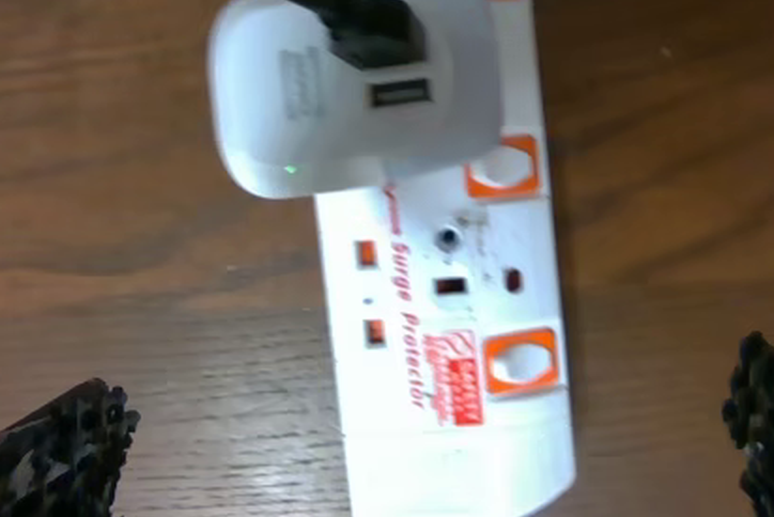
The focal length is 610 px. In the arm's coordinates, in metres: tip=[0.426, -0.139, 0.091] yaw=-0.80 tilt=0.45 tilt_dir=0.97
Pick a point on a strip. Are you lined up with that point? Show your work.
Strip: at (446, 422)
Spot straight below the gripper: (427, 322)
Gap right in the image ~ 0.005 m
Gap up in the image ~ -0.028 m
Image right, in the arm's axes = (cos(yaw), sin(yaw)) = (cos(-0.80), sin(-0.80)) = (0.697, -0.717)
Image up, in the arm's axes = (-sin(yaw), cos(yaw)) = (0.717, 0.697)
Move = gap right * image right + gap up * image up = 0.005 * (0.697, -0.717) + (-0.028) * (0.717, 0.697) = (-0.017, -0.023) m
New position = tip + move = (0.426, -0.139) + (-0.017, -0.023) = (0.409, -0.162) m
Distance to move = sqrt((-0.017)**2 + (-0.023)**2) = 0.029 m
Lined up (within 0.02 m)? 0.029 >= 0.02, so no
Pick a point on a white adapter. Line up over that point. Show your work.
White adapter: at (354, 89)
Spot straight below the gripper: (427, 322)
Gap right in the image ~ -0.014 m
Gap up in the image ~ 0.057 m
Image right, in the arm's axes = (cos(yaw), sin(yaw)) = (cos(-0.80), sin(-0.80)) = (0.697, -0.717)
Image up, in the arm's axes = (-sin(yaw), cos(yaw)) = (0.717, 0.697)
Move = gap right * image right + gap up * image up = -0.014 * (0.697, -0.717) + 0.057 * (0.717, 0.697) = (0.031, 0.050) m
New position = tip + move = (0.426, -0.139) + (0.031, 0.050) = (0.457, -0.089) m
Distance to move = sqrt(0.031**2 + 0.050**2) = 0.059 m
Lined up to begin with (within 0.02 m)? 0.059 >= 0.02, so no
